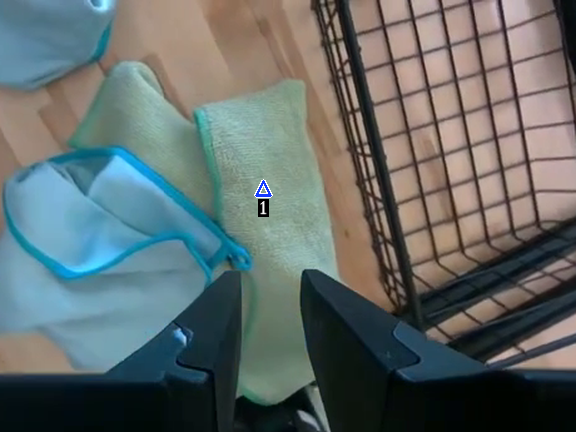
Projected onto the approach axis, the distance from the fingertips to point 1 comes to 16.7 cm.
